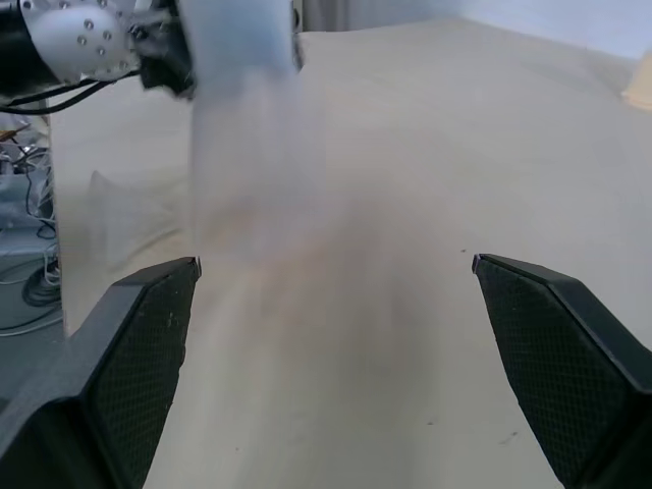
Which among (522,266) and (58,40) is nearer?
(522,266)

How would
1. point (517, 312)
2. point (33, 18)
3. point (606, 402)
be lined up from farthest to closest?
point (33, 18) > point (517, 312) > point (606, 402)

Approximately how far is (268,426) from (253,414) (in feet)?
0.03

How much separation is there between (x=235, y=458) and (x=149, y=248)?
184 millimetres

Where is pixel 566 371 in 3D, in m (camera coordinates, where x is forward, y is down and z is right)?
(0.068, 0.022, 0.042)

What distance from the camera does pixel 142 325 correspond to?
0.07m

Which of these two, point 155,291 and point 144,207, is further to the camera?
point 144,207

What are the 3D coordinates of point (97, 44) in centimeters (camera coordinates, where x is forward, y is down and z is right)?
(26.1, -13.2, -14.5)

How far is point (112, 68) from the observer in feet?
0.90

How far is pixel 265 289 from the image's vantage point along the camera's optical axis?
26.1cm

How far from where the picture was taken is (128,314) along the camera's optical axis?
0.07 metres

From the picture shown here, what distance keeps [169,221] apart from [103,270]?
0.06 m

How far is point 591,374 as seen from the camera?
6.2cm

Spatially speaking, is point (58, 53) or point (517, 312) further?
point (58, 53)

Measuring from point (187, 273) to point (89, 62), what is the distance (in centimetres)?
24.7

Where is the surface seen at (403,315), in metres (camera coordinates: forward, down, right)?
(0.236, 0.041, 0.050)

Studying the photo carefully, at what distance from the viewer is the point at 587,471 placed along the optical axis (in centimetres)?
6.3

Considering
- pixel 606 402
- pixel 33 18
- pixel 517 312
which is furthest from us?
pixel 33 18

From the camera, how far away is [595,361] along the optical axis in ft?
0.20

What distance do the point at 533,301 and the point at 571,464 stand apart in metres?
0.03

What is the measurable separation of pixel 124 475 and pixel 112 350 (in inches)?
0.80

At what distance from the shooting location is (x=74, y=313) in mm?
256

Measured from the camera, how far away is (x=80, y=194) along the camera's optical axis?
1.205 ft
